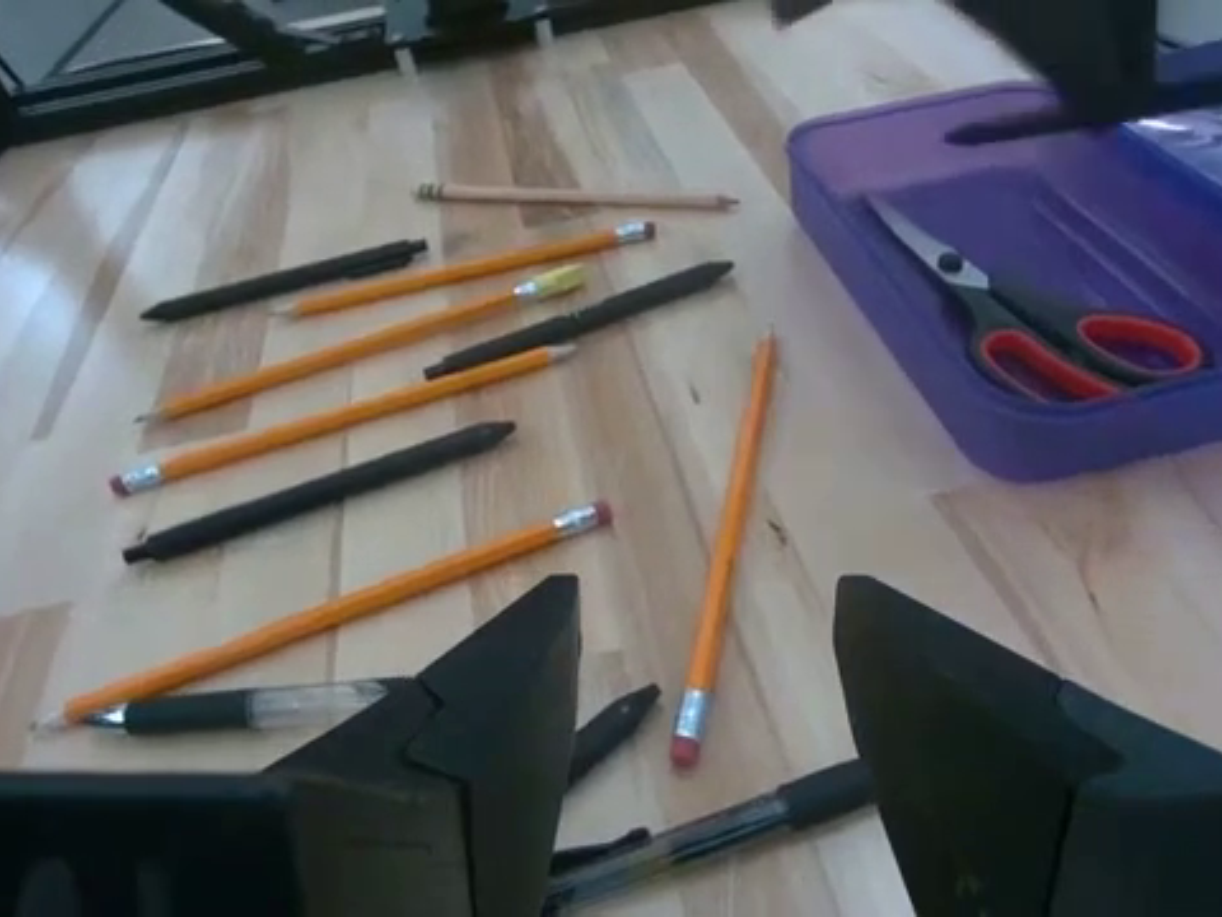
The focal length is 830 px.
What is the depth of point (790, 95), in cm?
50.7
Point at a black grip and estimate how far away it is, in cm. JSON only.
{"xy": [207, 711], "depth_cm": 23.6}
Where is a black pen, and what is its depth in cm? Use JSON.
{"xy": [688, 281], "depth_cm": 36.7}
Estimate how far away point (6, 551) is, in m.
0.303
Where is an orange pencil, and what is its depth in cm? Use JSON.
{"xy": [444, 571], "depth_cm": 26.8}
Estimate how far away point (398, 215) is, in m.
0.454
